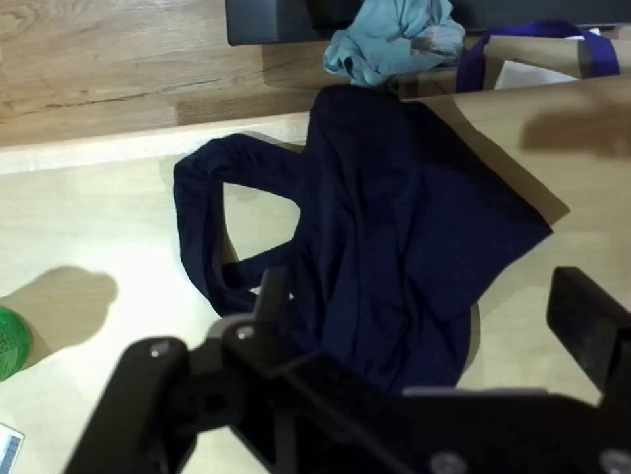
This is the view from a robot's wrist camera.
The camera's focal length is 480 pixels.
- Do you think pixel (x=327, y=313) or the light blue cloth at (x=398, y=42) is closer to the camera?
- pixel (x=327, y=313)
- i need the depth for the dark navy garment at (x=367, y=230)
- approx. 34.2 cm
- How far is the wooden table at (x=124, y=216) from me, looking through this camera?
- approx. 42.9 cm
- between pixel (x=70, y=124) and pixel (x=163, y=161) which is further from camera
- pixel (x=70, y=124)
- Which of pixel (x=210, y=410) and pixel (x=398, y=389) is the camera farther from?
- pixel (x=398, y=389)
